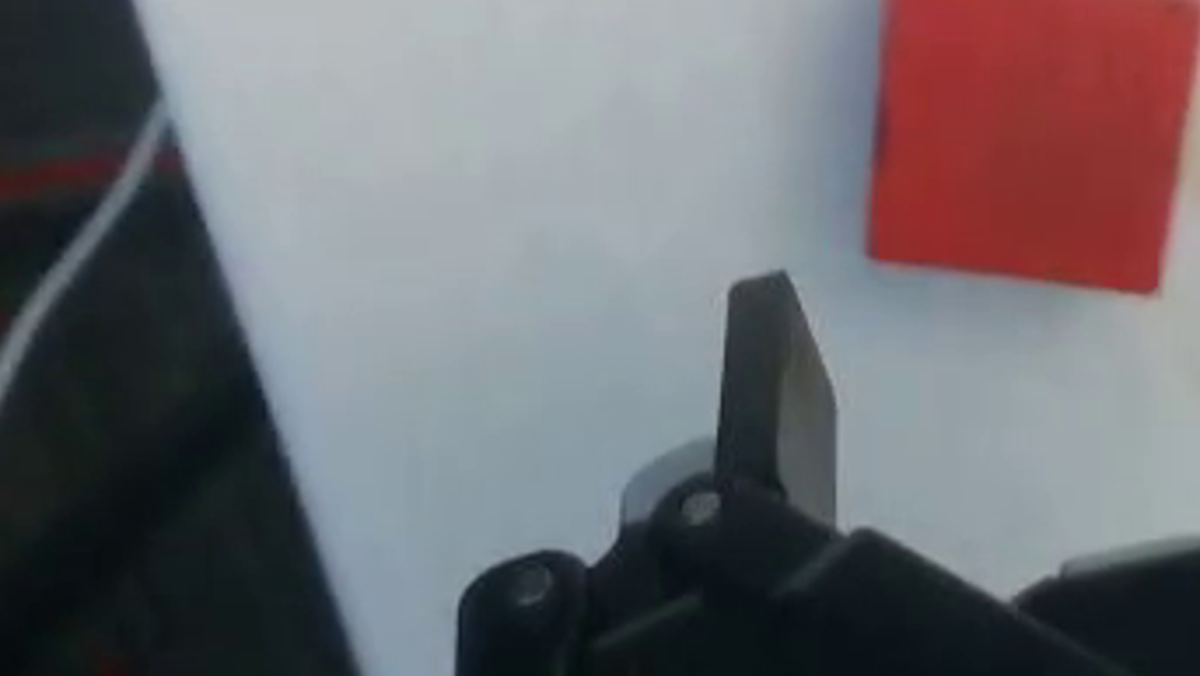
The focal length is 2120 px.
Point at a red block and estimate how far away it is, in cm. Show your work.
Location: (1044, 29)
Endpoints: (882, 76), (1184, 112)
Apparent size = √((1184 − 882)² + (112 − 76)²) = 304 px
Physical size ≈ 4.7 cm
Distance from the camera = focal length × physical size / apparent size = 2120 × 4.7 / 304 = 32.8 cm
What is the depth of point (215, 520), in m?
1.380
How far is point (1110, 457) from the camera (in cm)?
41.1
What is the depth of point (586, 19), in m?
0.387
